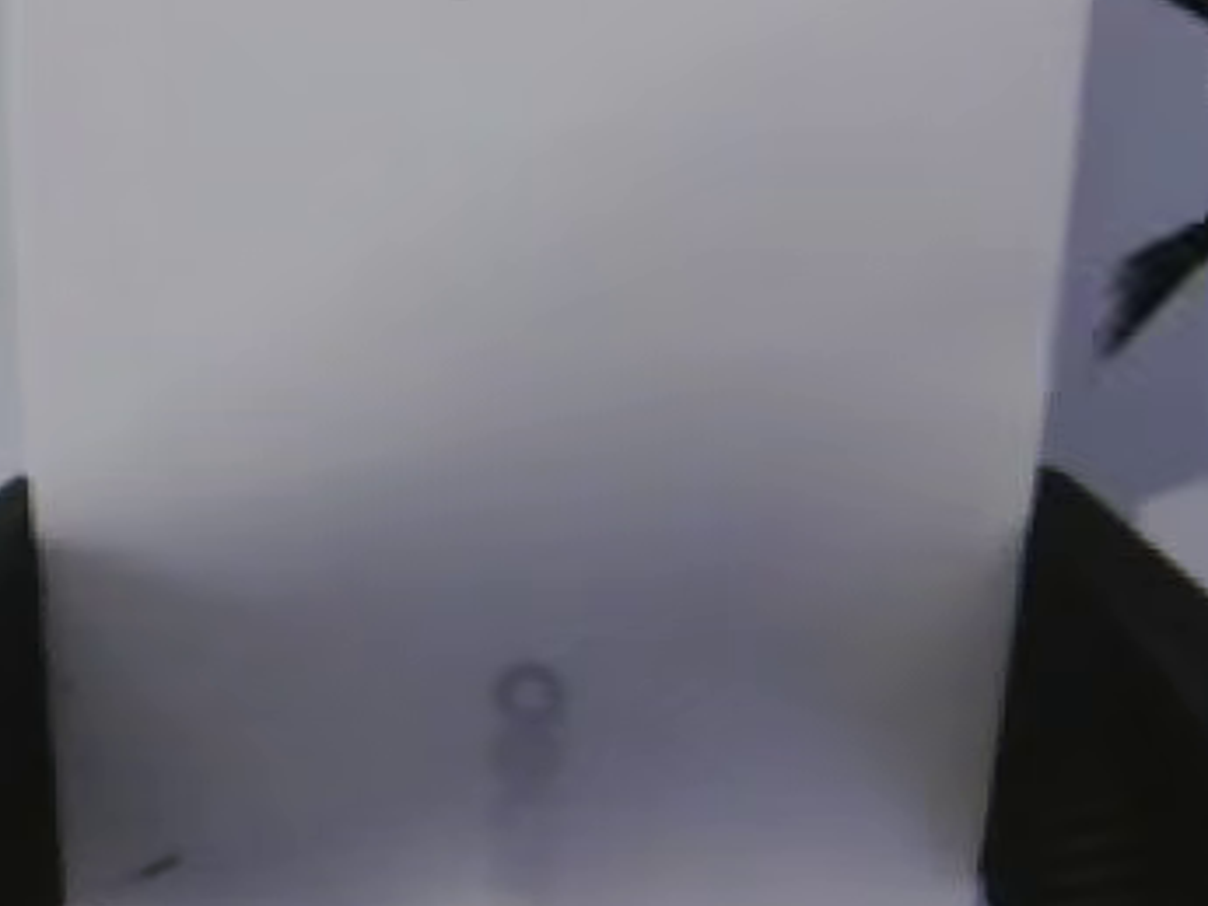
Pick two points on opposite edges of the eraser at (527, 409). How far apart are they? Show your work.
Actual size ≈ 6.1 cm
Edge pixels: (26, 409), (1041, 409)
Size in the image = 1041 - 26 = 1015 px
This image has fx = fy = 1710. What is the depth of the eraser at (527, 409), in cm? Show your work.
Depth = focal length · actual size / size in the image = 1710 · 6.1 / 1015 = 10.3 cm
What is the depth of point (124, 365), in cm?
10.3
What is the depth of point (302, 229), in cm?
10.1
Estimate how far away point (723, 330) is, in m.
0.10
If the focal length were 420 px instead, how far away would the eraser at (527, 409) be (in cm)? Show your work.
Depth = focal length · actual size / size in the image = 420 · 6.1 / 1015 = 2.5 cm
